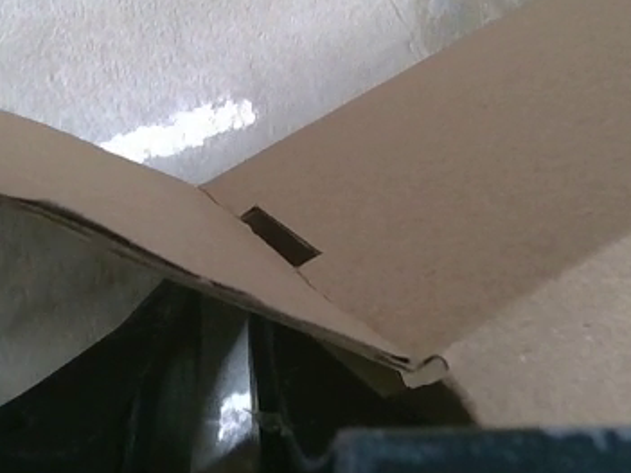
1. Next: the spot at (157, 33) or the spot at (360, 304), which is closer to the camera?
the spot at (360, 304)
2. Next: the spot at (248, 261) or the spot at (8, 29), which is closer to the camera?
the spot at (248, 261)
3. How far away from the viewer does the spot at (437, 209) sit?
approx. 0.099 metres
4. What's the depth to the spot at (245, 263)?
approx. 0.094 metres
5. How far apart, point to point, are the spot at (245, 263) and the spot at (437, 209)?
approx. 0.028 metres
6. Let me know the depth of the spot at (405, 283).
approx. 0.088 metres
